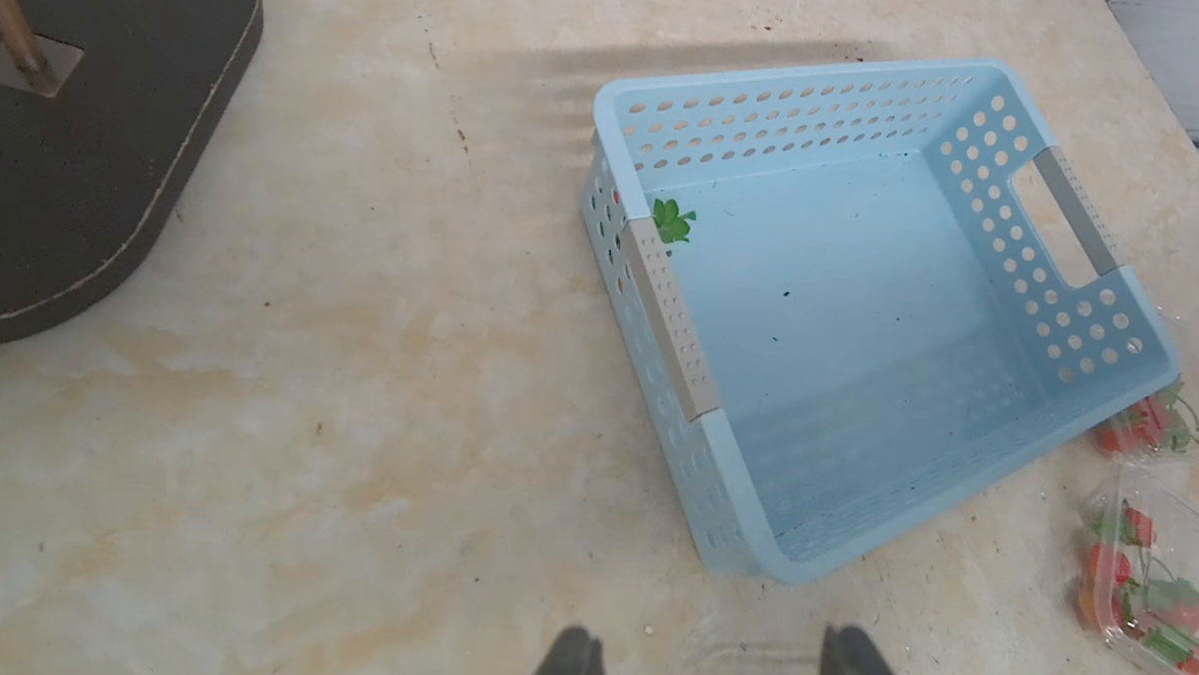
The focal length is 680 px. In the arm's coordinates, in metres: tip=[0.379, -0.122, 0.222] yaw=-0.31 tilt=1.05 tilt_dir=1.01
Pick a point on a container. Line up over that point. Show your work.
Container: pixel (1167, 576)
Where the gripper would land: (473, 661)
Offset right in the picture: about 0.391 m
Offset up in the picture: about 0.040 m
Picture right, in the arm's axes = (cos(yaw), sin(yaw)) = (cos(-0.31), sin(-0.31)) = (0.952, -0.305)
Picture up, in the arm's axes = (-sin(yaw), cos(yaw)) = (0.305, 0.952)
Move = offset right * picture right + offset up * picture up = 0.391 * (0.952, -0.305) + 0.040 * (0.305, 0.952) = (0.384, -0.081) m
Target = tip + move = (0.379, -0.122) + (0.384, -0.081) = (0.763, -0.203) m
Length of the move = sqrt(0.384^2 + (-0.081)^2) = 0.392 m
Lined up already (within 0.02 m)? 0.392 >= 0.02, so no
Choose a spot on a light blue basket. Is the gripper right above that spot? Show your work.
Light blue basket: pixel (869, 348)
Where the gripper would land: (473, 661)
Offset right in the picture: about 0.200 m
Offset up in the picture: about 0.147 m
Picture right, in the arm's axes = (cos(yaw), sin(yaw)) = (cos(-0.31), sin(-0.31)) = (0.952, -0.305)
Picture up, in the arm's axes = (-sin(yaw), cos(yaw)) = (0.305, 0.952)
Move = offset right * picture right + offset up * picture up = 0.200 * (0.952, -0.305) + 0.147 * (0.305, 0.952) = (0.235, 0.079) m
Target = tip + move = (0.379, -0.122) + (0.235, 0.079) = (0.614, -0.043) m
Length of the move = sqrt(0.235^2 + 0.079^2) = 0.248 m
Lined up (within 0.02 m)? 0.248 >= 0.02, so no
